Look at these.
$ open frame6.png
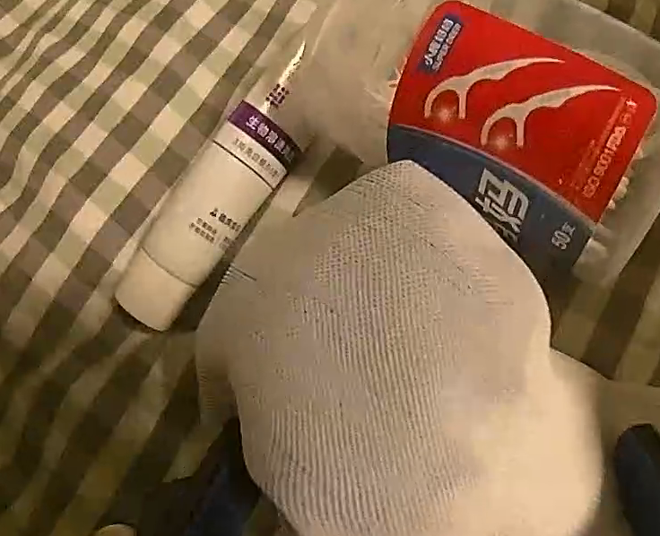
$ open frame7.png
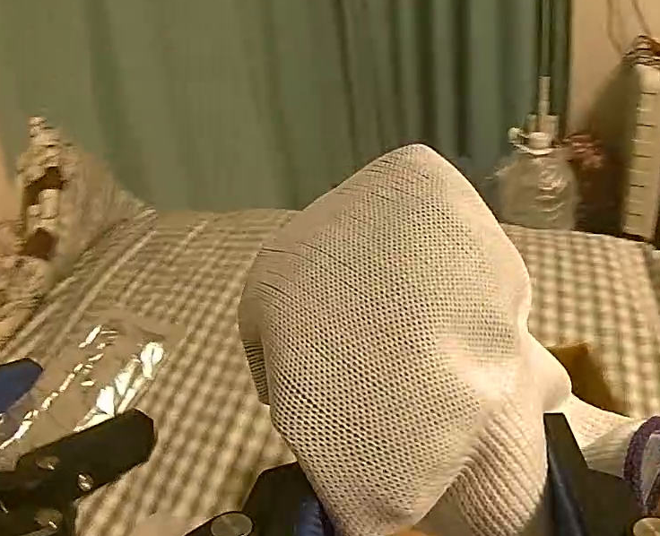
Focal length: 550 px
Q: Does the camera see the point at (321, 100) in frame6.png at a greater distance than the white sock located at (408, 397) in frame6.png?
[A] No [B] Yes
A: [B]
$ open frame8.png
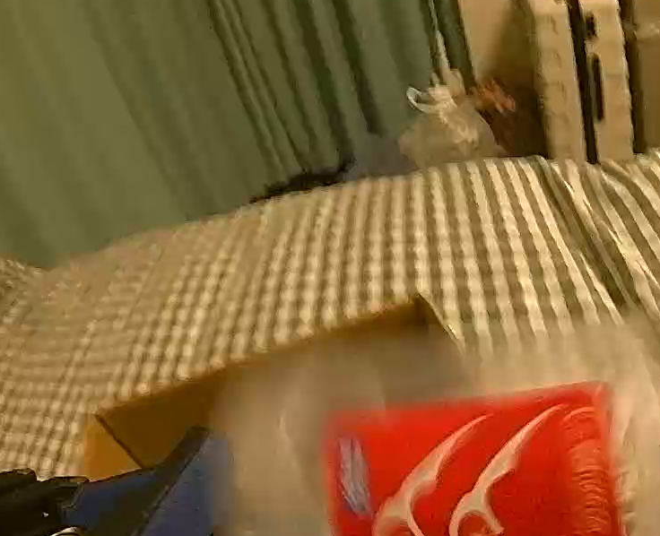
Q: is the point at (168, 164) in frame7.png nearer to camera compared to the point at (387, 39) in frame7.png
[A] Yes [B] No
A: [A]
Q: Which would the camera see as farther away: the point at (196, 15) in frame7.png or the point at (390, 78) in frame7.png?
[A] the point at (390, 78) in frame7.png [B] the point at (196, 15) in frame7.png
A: [A]
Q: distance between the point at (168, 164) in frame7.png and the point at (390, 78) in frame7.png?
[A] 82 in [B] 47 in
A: [B]
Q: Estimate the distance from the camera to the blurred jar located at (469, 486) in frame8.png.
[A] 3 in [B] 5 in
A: [A]
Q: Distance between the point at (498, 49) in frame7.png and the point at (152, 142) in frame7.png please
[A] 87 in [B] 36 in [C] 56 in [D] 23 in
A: [C]
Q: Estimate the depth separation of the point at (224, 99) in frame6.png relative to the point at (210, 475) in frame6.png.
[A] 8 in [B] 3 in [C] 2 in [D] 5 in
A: [B]
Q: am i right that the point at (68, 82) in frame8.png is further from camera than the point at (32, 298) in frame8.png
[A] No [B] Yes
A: [B]
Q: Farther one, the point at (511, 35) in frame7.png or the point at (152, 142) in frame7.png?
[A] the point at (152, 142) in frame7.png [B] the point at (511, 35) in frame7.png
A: [B]
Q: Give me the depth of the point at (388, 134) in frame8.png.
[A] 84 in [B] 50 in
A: [A]
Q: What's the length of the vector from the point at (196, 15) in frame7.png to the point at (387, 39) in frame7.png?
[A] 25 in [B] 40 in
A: [B]
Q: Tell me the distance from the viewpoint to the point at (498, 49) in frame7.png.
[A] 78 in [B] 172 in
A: [A]
